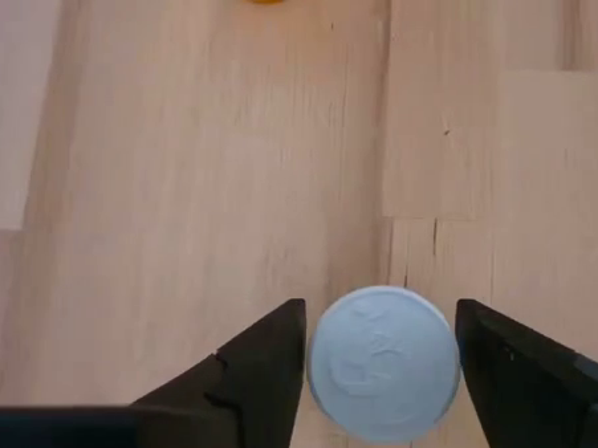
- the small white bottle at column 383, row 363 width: 3.2 centimetres
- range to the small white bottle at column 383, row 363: 8.9 centimetres
